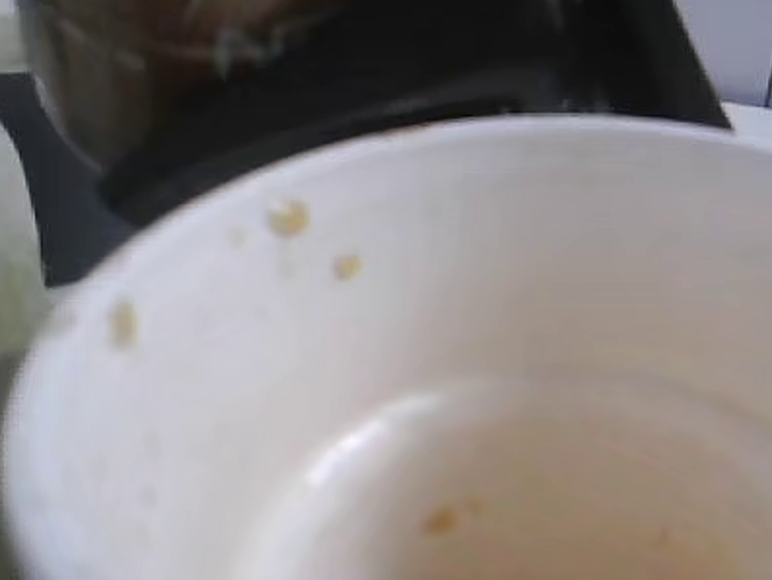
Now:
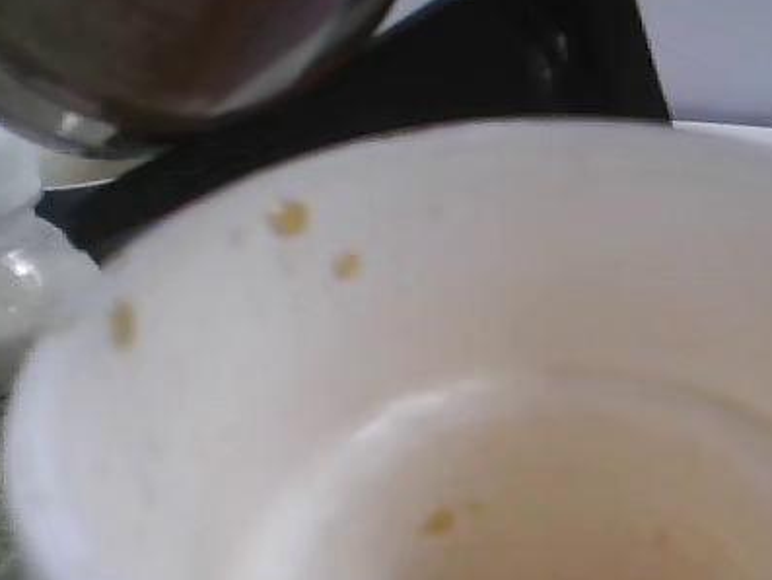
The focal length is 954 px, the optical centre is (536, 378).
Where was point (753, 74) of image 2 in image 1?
[705, 46]
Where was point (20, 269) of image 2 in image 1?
out of view
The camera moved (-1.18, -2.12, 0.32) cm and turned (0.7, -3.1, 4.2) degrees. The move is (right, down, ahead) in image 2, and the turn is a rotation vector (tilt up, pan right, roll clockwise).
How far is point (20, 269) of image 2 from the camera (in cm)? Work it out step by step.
In image 1: out of view, so can't triangulate
Depth ≈ 23.5 cm
